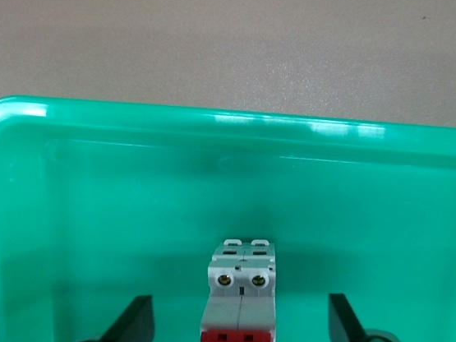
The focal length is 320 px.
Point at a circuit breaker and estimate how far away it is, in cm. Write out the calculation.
Pixel: (241, 311)
Opposite edges: (204, 310), (274, 310)
Apparent span = 274 - 204 = 70 px
Actual span ≈ 3.4 cm
Depth = focal length × actual span / apparent span = 320 × 3.4 / 70 = 15.5 cm
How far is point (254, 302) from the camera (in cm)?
16.2
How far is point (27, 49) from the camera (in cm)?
18.6
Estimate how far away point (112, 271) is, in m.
0.213
